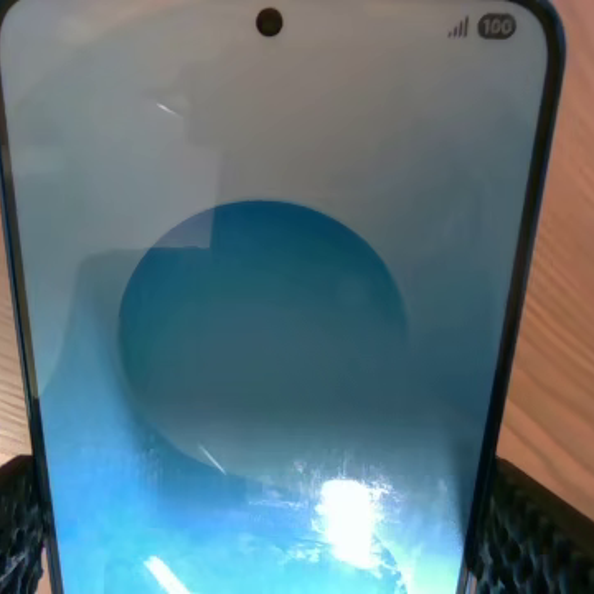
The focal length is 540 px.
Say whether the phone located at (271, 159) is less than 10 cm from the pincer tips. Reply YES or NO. YES.
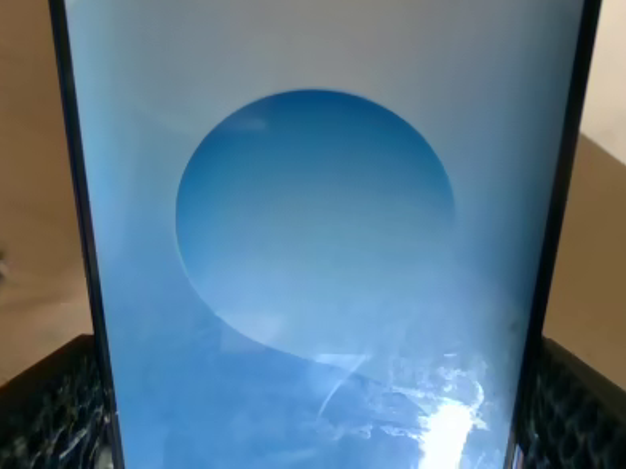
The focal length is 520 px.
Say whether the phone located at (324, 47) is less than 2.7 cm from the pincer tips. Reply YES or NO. NO.
